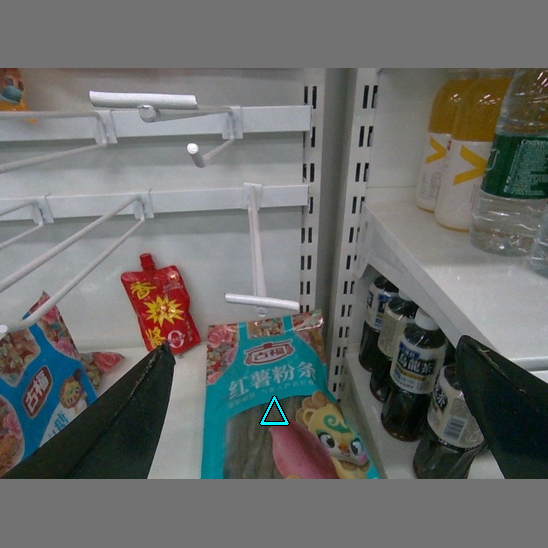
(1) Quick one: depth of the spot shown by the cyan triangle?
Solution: The spot shown by the cyan triangle sits about 42.6 centimetres away.
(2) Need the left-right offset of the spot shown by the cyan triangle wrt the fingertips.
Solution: It's 1.6 centimetres to the left.
